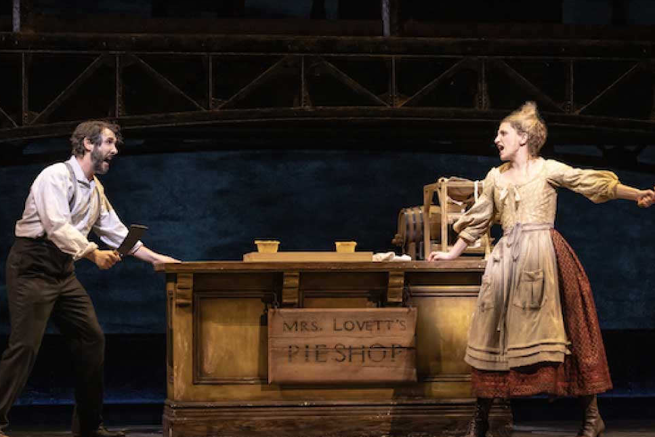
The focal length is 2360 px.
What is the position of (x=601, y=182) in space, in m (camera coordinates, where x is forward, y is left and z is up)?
(11.22, -1.30, 0.17)

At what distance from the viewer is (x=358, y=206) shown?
2417 cm

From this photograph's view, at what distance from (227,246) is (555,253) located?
1278cm

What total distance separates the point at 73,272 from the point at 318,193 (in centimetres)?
1220

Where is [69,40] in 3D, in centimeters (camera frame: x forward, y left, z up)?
(1772, 193, 133)

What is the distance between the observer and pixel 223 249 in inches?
937

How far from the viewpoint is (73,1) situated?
927 inches

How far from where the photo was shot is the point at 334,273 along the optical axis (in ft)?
39.7

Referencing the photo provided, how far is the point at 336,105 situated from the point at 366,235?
3211 millimetres

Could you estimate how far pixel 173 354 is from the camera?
1184 centimetres

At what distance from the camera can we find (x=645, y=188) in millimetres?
24443

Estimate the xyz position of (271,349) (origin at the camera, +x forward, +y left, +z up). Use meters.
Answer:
(11.75, 0.28, -0.65)

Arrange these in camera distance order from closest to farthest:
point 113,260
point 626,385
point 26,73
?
point 113,260
point 26,73
point 626,385

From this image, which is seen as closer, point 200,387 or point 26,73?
point 200,387

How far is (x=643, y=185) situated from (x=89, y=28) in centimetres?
816

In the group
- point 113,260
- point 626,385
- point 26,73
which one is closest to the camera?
point 113,260

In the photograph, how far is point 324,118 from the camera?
60.6 feet

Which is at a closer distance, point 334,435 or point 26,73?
point 334,435

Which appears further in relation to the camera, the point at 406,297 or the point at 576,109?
the point at 576,109

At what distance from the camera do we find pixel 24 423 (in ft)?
50.6

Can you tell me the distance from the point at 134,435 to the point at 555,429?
2478 millimetres

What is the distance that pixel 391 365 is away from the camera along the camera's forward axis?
11937 mm

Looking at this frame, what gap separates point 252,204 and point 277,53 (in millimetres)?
5967
